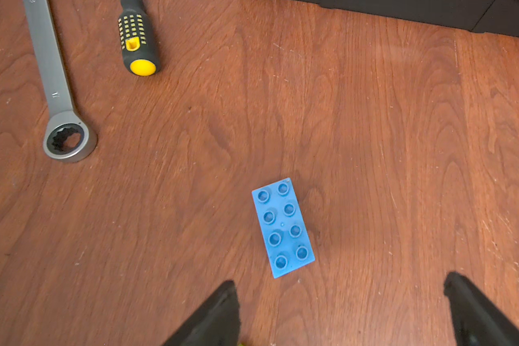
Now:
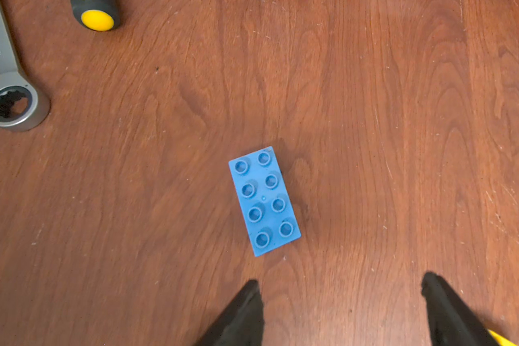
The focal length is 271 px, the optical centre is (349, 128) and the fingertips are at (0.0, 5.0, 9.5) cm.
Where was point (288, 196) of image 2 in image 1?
[304, 223]
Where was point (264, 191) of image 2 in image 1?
[283, 218]
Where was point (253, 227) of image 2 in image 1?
[273, 251]
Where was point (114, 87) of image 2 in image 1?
[152, 124]
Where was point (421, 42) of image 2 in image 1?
[421, 84]
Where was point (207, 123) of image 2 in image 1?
[232, 156]
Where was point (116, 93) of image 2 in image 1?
[154, 129]
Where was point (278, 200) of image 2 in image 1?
[295, 226]
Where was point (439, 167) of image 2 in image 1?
[439, 198]
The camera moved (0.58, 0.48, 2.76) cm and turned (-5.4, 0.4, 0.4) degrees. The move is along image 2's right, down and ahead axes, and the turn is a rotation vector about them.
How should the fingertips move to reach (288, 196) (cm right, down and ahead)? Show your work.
Same point in image 1: (304, 223)
Lens distortion: small
Without the rotation = (304, 223) rotated by (5.4, -0.4, -0.4) degrees = (304, 196)
Disparity in x = 304 − 288 = 16 px
Pixels from centre = 304 − 349 = -45 px
Depth = (focal length × move right − pixels from centre × move ahead) / disparity = (271 × 0.58 − (-45) × 2.76) / 16 = (157.18 − (-124.2)) / 16 = 281.38 / 16 = 17.6 cm
Right of the camera ≈ -3.9 cm
Down from the camera ≈ 4.1 cm
Offset = (right, down, depth) − fingertips = (-3.9, 4.1, 17.6) − (0.0, 5.0, 9.5) = (-3.9, -0.9, 8.1) cm
Would the fingertips close on that exact spot? no
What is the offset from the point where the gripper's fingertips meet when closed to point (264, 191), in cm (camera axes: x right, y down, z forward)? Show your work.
Same point in image 1: (283, 218)
Lens distortion: small
Without the rotation = (283, 218) rotated by (5.4, -0.4, -0.4) degrees = (283, 191)
Disparity in x = 283 − 264 = 19 px
Pixels from centre = 283 − 349 = -66 px
Depth = (focal length × move right − pixels from centre × move ahead) / disparity = (271 × 0.58 − (-66) × 2.76) / 19 = (157.18 − (-182.16)) / 19 = 339.34 / 19 = 17.9 cm
Right of the camera ≈ -5.6 cm
Down from the camera ≈ 3.9 cm
Offset = (right, down, depth) − fingertips = (-5.6, 3.9, 17.9) − (0.0, 5.0, 9.5) = (-5.6, -1.1, 8.4) cm
Would the fingertips close on that exact spot? no
